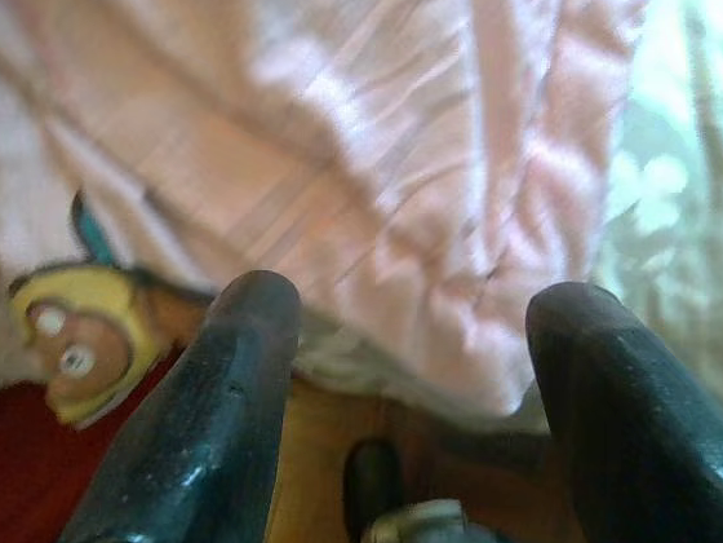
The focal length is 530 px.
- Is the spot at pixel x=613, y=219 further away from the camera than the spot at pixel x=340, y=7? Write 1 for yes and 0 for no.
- 1
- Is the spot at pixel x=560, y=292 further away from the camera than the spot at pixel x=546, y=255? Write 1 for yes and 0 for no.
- 0
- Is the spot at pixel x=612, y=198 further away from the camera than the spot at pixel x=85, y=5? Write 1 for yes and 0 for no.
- 1
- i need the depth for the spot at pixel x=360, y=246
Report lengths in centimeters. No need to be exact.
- Estimated at 23 centimetres.
